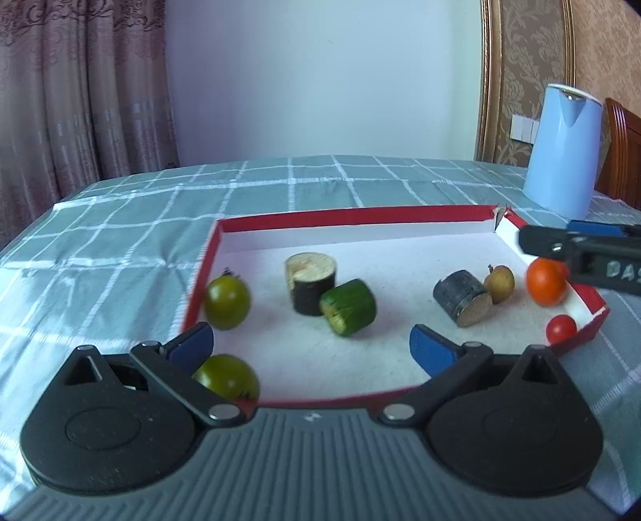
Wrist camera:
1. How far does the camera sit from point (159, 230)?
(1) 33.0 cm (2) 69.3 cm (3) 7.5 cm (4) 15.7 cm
(1) 33.0 cm
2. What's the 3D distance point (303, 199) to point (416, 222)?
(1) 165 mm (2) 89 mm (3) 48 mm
(1) 165 mm
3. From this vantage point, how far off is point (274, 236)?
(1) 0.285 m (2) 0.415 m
(1) 0.285 m
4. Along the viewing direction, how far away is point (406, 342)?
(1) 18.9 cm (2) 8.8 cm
(1) 18.9 cm
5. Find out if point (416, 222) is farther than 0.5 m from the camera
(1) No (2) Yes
(1) No
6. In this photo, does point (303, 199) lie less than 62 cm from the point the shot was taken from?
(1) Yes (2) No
(1) Yes
